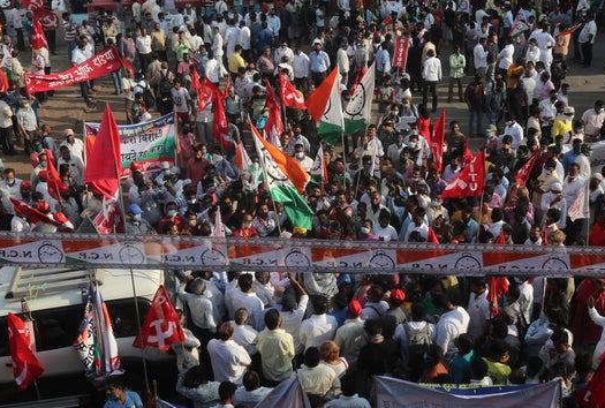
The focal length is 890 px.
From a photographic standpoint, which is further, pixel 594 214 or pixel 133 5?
pixel 133 5

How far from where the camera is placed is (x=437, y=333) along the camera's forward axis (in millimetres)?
9298

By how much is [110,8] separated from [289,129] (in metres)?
13.4

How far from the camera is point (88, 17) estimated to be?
24828 mm

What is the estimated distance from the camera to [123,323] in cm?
989

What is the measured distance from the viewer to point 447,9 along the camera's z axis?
2288cm

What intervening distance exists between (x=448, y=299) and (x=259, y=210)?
331 centimetres

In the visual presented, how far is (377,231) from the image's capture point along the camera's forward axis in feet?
38.0

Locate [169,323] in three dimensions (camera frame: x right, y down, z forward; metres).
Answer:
(-1.39, 1.26, 9.42)

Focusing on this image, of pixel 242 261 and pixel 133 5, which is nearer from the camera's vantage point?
pixel 242 261

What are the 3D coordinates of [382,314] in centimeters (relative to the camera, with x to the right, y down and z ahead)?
(86, 119, 958)

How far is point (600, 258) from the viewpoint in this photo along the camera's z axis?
889cm

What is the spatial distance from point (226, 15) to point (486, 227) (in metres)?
12.2

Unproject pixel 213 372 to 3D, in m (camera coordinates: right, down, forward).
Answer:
(-0.96, 1.83, 9.68)

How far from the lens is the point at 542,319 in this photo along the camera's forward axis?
9.30 m

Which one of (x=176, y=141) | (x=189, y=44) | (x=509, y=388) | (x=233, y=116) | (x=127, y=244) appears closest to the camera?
(x=509, y=388)

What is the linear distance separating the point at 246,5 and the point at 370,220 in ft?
51.5

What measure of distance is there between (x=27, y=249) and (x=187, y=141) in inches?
225

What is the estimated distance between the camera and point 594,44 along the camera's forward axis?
77.8 ft

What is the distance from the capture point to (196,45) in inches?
811

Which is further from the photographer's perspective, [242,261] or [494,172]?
[494,172]

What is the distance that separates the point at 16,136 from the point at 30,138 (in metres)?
0.80

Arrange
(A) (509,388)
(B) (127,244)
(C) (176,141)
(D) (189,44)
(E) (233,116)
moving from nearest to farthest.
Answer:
(A) (509,388) → (B) (127,244) → (C) (176,141) → (E) (233,116) → (D) (189,44)
